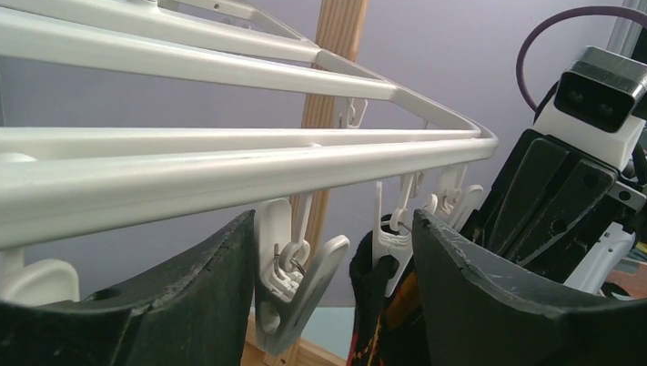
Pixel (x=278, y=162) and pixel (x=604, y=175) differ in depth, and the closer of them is pixel (x=278, y=162).
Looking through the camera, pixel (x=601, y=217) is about 231 millimetres away.
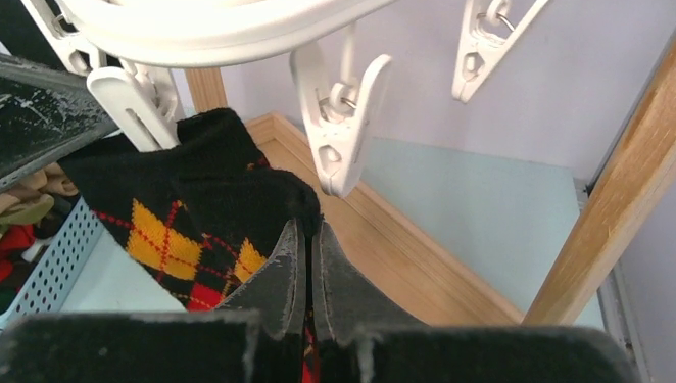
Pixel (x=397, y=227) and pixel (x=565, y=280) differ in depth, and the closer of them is pixel (x=565, y=280).
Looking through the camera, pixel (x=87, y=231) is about 582 millimetres away.
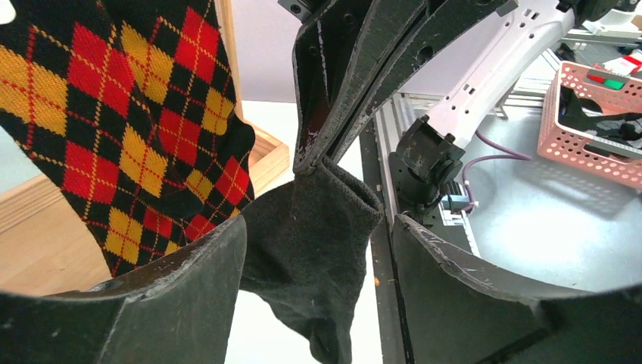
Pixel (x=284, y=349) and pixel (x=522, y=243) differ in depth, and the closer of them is pixel (x=284, y=349).
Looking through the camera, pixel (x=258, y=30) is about 661 millimetres away.
